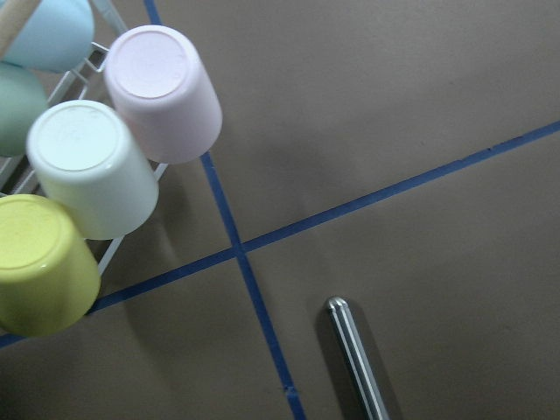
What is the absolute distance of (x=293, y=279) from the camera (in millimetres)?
377

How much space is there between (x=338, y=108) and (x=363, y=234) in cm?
12.7

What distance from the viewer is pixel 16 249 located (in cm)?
22.5

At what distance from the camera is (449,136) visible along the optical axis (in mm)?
403

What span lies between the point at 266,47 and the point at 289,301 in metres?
0.253

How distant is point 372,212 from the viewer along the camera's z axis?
0.389 m

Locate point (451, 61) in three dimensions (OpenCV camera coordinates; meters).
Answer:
(0.175, -0.154, 0.416)

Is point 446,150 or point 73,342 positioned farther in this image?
point 446,150

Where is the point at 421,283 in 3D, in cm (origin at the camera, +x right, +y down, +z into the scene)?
(13.1, 6.7, 37.9)

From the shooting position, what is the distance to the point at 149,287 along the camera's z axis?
373 mm

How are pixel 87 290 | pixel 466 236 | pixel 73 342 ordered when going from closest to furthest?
1. pixel 87 290
2. pixel 73 342
3. pixel 466 236

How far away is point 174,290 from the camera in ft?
1.222

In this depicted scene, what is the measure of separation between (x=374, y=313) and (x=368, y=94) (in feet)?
0.700

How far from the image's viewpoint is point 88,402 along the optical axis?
0.355m

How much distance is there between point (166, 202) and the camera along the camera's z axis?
0.385 metres

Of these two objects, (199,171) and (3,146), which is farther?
(199,171)

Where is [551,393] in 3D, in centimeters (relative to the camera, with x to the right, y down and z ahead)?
(24.6, 16.4, 36.6)

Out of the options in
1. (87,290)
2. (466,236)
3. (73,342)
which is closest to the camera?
(87,290)

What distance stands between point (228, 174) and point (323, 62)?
0.149 m

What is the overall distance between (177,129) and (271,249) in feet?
0.512

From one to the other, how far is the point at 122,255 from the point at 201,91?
0.630 feet

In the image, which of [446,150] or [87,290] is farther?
[446,150]

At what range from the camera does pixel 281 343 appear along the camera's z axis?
36.7 cm
